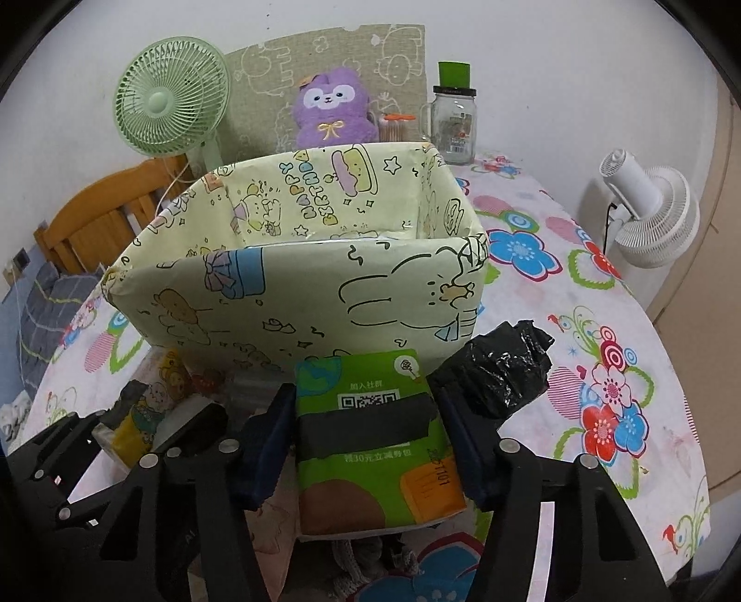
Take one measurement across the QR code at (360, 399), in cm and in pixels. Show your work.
Actual size ≈ 2.2 cm
Edges: (338, 401), (399, 397)
Size in pixels = √((399 − 338)² + (401 − 397)²) = 61 px
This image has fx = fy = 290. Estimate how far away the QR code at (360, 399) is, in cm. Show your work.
Depth = focal length × actual size / size in pixels = 290 × 2.2 / 61 = 10.5 cm
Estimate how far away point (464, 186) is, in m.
0.35
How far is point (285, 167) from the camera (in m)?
0.20
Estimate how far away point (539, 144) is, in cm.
47.4
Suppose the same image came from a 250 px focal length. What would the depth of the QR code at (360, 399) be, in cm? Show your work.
Depth = focal length × actual size / size in pixels = 250 × 2.2 / 61 = 9.0 cm
